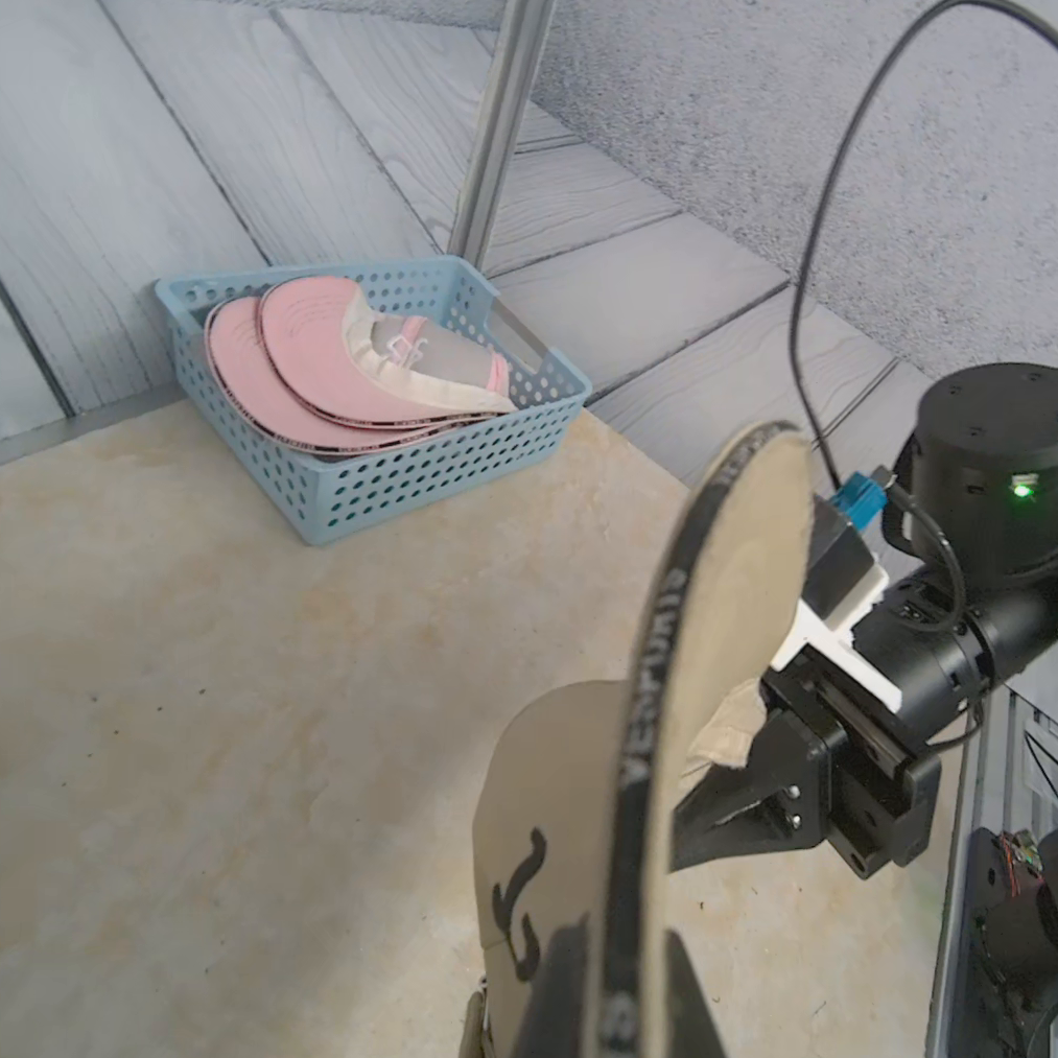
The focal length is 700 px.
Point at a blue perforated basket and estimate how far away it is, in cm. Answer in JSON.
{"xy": [335, 496], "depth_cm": 48.5}
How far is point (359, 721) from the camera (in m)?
0.440
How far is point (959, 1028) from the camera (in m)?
0.473
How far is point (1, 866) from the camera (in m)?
0.327
